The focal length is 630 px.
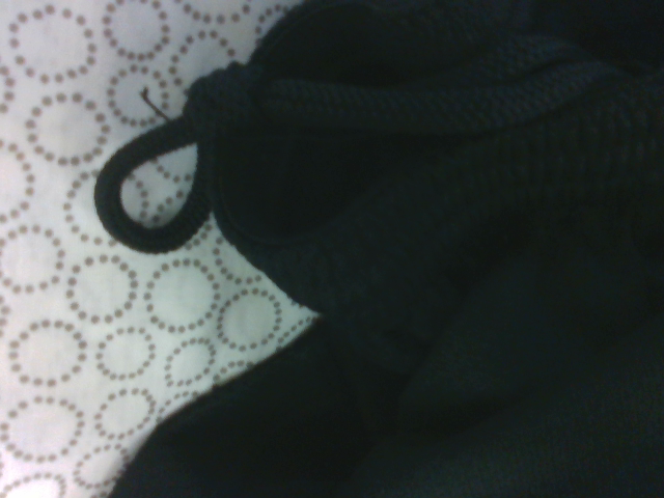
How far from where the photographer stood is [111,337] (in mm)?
146

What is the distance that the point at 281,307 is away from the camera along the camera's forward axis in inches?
6.43

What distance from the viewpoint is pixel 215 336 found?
158 mm

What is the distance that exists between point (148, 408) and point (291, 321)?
0.041 metres

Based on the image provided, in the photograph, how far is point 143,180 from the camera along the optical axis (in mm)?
136

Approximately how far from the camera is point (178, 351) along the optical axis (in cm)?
15.5

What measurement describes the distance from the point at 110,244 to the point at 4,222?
0.82 inches

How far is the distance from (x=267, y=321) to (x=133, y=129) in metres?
0.060

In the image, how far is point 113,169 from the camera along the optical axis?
12.6 centimetres

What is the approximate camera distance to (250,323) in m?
0.161

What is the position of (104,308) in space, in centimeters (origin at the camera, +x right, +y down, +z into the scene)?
(-5.2, 1.5, 14.3)

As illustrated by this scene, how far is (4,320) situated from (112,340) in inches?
0.90

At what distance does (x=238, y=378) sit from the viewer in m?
0.165

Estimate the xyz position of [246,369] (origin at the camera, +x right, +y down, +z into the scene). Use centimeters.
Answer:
(-2.3, 3.3, 16.6)

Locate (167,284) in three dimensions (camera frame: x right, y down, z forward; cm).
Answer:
(-3.9, 1.0, 14.7)

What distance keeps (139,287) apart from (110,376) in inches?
0.91

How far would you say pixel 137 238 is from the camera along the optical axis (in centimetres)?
13.4
